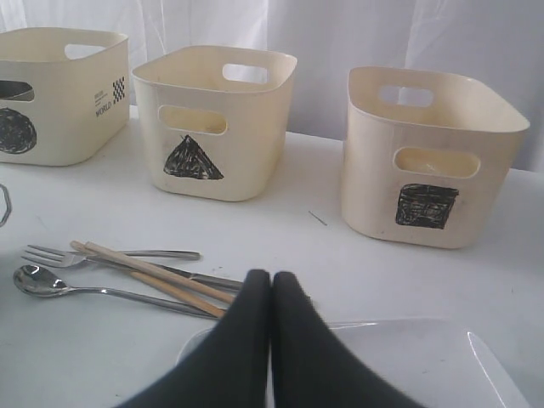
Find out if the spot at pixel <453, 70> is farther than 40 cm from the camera Yes
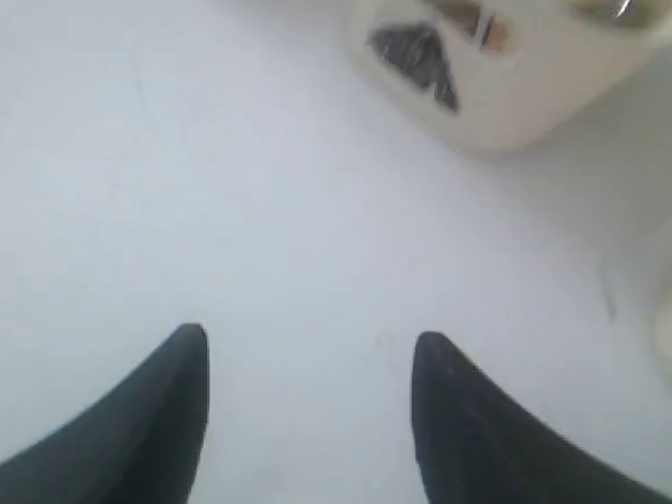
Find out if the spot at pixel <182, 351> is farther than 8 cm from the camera Yes
